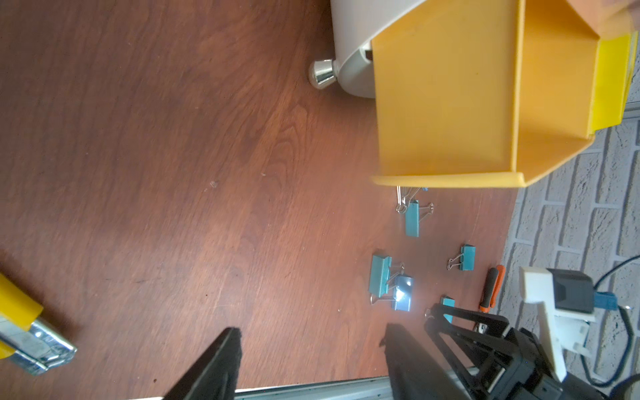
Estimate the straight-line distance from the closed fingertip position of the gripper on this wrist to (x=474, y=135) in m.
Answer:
0.110

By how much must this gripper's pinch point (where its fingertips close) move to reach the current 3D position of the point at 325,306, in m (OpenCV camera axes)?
(0.012, 0.068, 0.181)

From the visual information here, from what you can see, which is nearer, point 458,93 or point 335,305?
point 458,93

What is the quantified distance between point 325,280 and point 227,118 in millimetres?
194

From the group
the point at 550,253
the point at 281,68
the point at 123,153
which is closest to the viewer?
the point at 123,153

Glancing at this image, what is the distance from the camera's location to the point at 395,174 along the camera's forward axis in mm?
144

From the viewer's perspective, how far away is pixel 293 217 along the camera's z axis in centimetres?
23.6

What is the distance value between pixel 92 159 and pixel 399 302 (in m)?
0.385

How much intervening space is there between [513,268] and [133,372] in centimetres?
87.4

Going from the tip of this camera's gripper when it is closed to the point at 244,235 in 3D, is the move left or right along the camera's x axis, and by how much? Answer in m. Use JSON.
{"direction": "left", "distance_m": 0.066}

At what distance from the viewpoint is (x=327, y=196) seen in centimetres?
25.9

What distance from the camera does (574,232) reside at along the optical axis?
1.936ft

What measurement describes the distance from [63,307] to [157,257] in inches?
2.16

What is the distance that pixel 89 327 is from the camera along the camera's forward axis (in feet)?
0.496

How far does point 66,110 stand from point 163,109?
0.163ft

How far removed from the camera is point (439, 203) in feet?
1.345

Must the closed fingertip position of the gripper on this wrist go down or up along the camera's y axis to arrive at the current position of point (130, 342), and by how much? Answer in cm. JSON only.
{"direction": "down", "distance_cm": 4.6}

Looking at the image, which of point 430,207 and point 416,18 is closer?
point 416,18

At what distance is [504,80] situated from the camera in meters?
0.093

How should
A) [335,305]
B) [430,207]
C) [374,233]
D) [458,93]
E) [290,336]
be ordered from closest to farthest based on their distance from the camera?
1. [458,93]
2. [290,336]
3. [335,305]
4. [374,233]
5. [430,207]

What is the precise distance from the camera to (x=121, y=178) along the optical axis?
0.502ft

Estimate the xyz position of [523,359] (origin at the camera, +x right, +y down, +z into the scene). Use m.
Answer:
(0.202, 0.141, 0.217)

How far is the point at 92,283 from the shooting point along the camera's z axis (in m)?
0.150

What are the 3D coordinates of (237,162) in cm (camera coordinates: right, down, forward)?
(-6.8, -3.4, 19.7)

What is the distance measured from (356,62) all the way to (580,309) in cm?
29.6

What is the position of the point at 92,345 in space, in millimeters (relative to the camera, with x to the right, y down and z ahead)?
(-153, 91, 153)

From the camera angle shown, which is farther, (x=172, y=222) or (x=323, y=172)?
(x=323, y=172)
